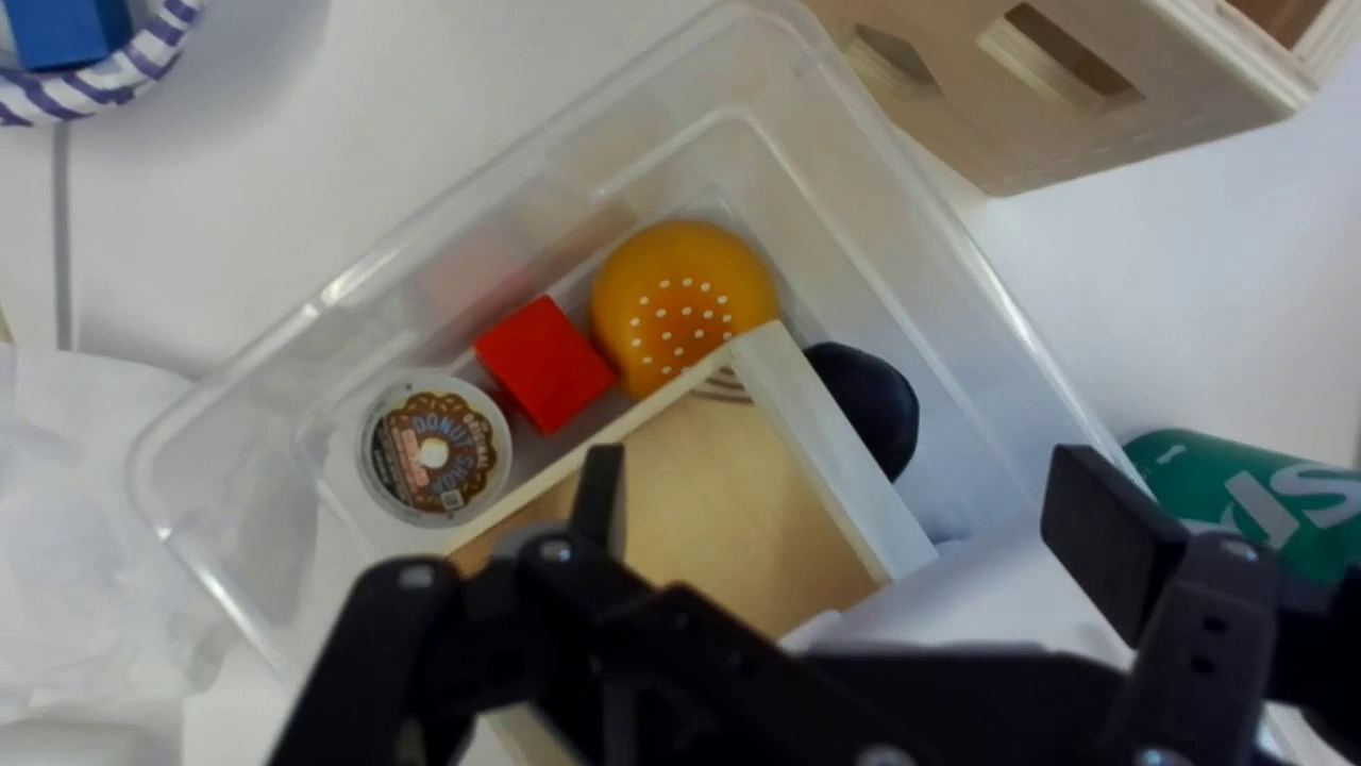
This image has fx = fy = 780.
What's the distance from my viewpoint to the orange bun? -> 10.6 inches.
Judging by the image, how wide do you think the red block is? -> 1.5 inches.
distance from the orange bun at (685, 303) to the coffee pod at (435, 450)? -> 3.7 inches.
